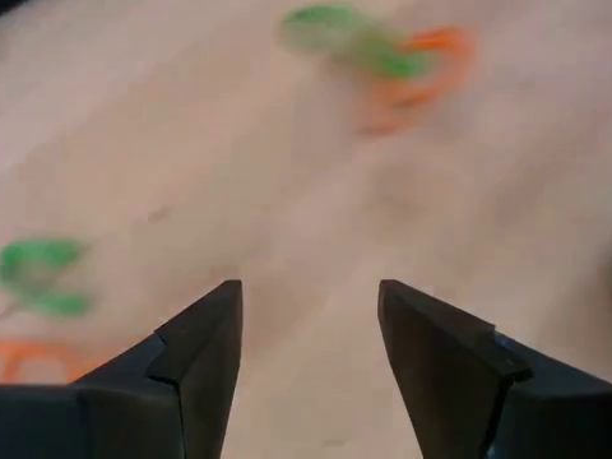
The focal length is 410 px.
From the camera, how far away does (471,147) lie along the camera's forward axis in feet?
0.802

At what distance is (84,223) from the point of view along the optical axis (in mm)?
188

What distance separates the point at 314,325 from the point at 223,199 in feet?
0.256

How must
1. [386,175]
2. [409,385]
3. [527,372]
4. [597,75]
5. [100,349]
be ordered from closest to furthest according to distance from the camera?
1. [527,372]
2. [409,385]
3. [100,349]
4. [386,175]
5. [597,75]

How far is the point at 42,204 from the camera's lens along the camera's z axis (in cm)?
18.4

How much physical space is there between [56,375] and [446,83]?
0.836 feet

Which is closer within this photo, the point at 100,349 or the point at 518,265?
the point at 100,349

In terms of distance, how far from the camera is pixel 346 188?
0.222 meters

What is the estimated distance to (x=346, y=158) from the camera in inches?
8.85

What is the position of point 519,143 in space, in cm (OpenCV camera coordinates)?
(12.5, -5.1, 25.3)

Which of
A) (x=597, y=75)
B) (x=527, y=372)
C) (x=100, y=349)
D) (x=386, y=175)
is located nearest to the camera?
(x=527, y=372)

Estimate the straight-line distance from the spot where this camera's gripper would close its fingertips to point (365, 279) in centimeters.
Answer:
11.2

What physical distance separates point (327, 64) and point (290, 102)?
32 millimetres

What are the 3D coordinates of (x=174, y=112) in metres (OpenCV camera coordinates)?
(-0.067, -0.059, 0.205)

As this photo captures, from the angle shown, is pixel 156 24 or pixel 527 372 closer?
pixel 527 372

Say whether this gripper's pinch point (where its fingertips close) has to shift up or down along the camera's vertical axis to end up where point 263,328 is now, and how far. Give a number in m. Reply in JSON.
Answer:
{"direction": "down", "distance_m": 0.028}

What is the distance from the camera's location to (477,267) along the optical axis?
0.235 meters

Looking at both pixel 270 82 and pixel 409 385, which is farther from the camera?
pixel 270 82

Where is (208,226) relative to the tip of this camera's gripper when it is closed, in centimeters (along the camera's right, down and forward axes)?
(-5.0, -2.2, 9.2)

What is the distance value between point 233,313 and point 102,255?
12.8 centimetres

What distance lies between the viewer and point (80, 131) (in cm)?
19.3

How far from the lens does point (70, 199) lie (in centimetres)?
18.8

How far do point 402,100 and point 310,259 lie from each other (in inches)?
4.14

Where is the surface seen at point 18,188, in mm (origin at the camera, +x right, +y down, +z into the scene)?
(-135, -20, 183)

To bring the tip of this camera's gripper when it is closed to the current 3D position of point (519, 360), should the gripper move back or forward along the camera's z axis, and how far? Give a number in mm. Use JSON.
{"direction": "back", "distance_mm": 43}

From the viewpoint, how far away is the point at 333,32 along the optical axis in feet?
0.766

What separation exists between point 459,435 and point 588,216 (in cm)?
23.6
